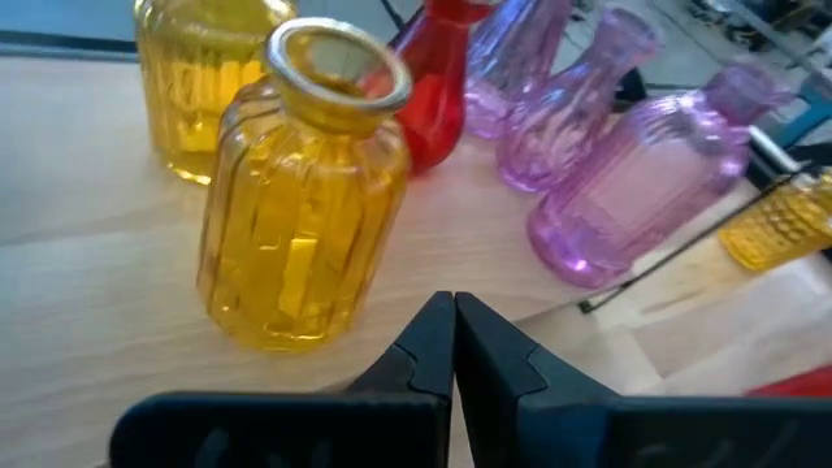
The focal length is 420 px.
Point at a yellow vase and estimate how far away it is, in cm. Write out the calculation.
Pixel: (307, 187)
Edges: (218, 168), (399, 203)
Span in pixels = √((399 - 218)² + (203 - 168)²) = 184 px
Physical span ≈ 5.2 cm
Depth = focal length · physical span / span in pixels = 420 · 5.2 / 184 = 11.9 cm
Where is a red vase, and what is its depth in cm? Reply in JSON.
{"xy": [432, 47], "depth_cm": 19.7}
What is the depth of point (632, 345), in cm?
29.8
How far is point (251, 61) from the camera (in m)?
0.16
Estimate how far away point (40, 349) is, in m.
0.14
